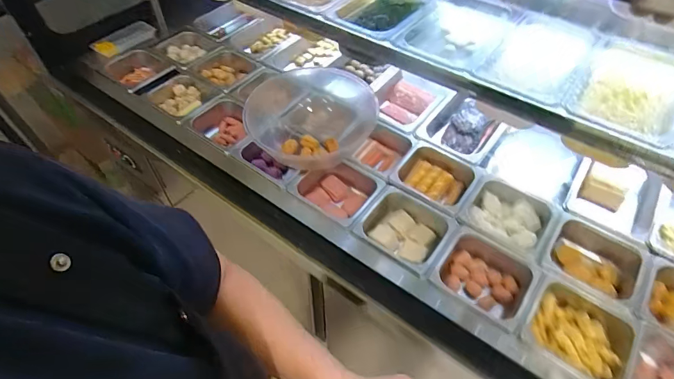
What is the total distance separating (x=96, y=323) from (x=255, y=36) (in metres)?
1.36

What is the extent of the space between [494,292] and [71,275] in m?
0.75

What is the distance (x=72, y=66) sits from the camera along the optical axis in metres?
1.09

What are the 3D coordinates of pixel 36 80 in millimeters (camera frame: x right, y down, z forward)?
(-1070, -387, 1379)

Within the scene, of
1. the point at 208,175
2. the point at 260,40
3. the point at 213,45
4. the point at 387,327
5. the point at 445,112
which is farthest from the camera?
the point at 260,40

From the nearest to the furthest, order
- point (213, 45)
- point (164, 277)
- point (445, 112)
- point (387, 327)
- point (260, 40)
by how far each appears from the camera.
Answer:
point (164, 277) → point (387, 327) → point (445, 112) → point (213, 45) → point (260, 40)

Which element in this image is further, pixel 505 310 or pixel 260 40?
pixel 260 40

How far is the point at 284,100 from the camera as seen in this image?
115.1cm

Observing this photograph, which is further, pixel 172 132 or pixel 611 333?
pixel 172 132

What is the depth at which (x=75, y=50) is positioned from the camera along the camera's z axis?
3.723ft

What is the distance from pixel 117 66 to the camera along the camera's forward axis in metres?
1.16

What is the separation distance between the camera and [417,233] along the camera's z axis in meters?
0.86

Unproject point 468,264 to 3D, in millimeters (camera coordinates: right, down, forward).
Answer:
(274, 158, 810)

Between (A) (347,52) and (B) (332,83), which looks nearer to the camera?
(A) (347,52)

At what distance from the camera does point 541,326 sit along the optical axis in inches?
29.12

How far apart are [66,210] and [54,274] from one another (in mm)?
39

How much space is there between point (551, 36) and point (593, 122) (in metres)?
0.41

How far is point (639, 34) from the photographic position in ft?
2.80

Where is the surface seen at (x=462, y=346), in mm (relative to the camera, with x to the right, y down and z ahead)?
(217, 270, 666)

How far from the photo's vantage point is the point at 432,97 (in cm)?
112.9

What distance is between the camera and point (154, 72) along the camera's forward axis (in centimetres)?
117.5

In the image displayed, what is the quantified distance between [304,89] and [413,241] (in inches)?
20.83

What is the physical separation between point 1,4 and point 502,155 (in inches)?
57.62
